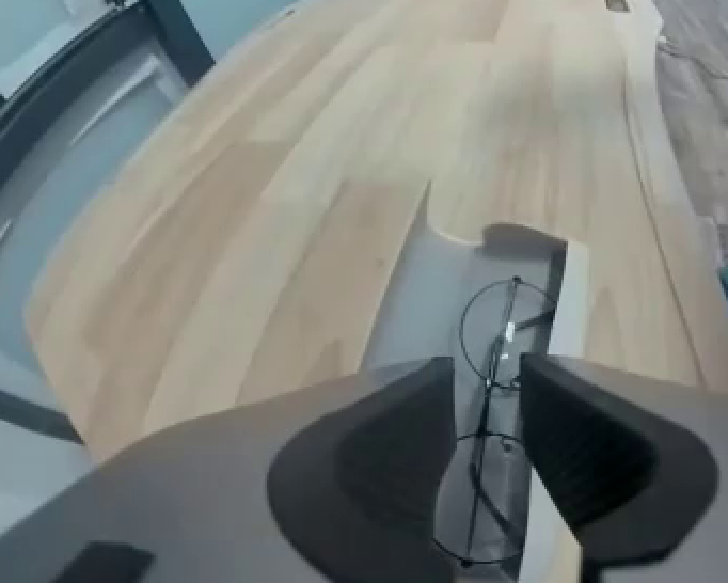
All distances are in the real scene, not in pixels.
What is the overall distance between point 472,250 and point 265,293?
13.9 centimetres

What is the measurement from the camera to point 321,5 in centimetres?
54.4

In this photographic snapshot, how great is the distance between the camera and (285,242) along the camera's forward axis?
0.243m

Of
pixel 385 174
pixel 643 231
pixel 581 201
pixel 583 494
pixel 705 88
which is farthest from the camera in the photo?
pixel 705 88

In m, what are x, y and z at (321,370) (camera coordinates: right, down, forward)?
(-0.024, 0.043, 0.190)

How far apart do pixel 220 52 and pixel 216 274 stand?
975mm

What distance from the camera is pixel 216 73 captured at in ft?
1.685

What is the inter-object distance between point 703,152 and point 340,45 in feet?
4.599

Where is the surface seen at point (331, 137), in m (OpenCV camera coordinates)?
(-0.036, -0.136, 0.282)

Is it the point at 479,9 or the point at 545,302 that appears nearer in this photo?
the point at 545,302

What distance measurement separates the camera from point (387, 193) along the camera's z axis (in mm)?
225

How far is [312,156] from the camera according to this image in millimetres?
278

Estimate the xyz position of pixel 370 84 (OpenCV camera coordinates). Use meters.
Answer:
(-0.006, -0.217, 0.306)

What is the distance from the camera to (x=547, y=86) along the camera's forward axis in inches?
8.31

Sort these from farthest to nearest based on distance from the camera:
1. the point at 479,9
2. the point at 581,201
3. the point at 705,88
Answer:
the point at 705,88 > the point at 479,9 > the point at 581,201

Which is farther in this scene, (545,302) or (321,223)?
(321,223)

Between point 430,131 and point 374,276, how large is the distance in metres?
0.133

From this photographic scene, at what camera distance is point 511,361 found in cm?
15.4

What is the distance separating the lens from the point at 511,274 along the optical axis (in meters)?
0.169

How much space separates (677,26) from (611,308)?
9.014 feet

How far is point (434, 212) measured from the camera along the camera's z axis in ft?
0.667

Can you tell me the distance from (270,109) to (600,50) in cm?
38.5

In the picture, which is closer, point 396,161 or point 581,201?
point 581,201
